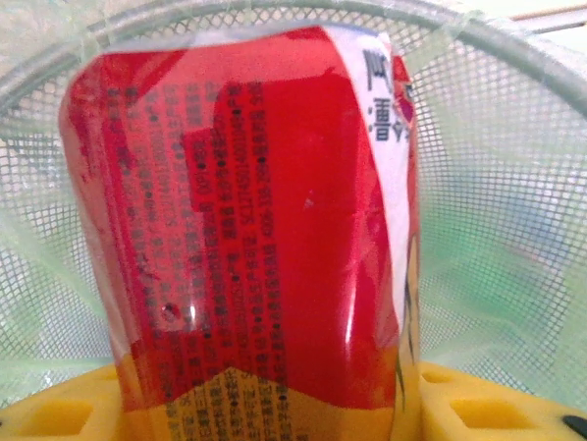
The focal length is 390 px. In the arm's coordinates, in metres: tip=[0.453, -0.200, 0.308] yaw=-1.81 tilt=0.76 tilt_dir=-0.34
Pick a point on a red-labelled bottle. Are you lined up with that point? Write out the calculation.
Red-labelled bottle: at (253, 245)
Where the gripper would land if it went straight down: (279, 378)
Error right in the image ≈ -0.007 m
Error up in the image ≈ 0.020 m
Image right, in the arm's axes = (cos(yaw), sin(yaw)) = (cos(-1.81), sin(-1.81)) = (-0.237, -0.972)
Image up, in the arm's axes = (-sin(yaw), cos(yaw)) = (0.972, -0.237)
Move = error right * image right + error up * image up = -0.007 * (-0.237, -0.972) + 0.020 * (0.972, -0.237) = (0.021, 0.002) m
New position = tip + move = (0.453, -0.200) + (0.021, 0.002) = (0.474, -0.198) m
Length of the move = sqrt(0.021^2 + 0.002^2) = 0.021 m
Lined up (within 0.02 m)? 0.021 >= 0.02, so no
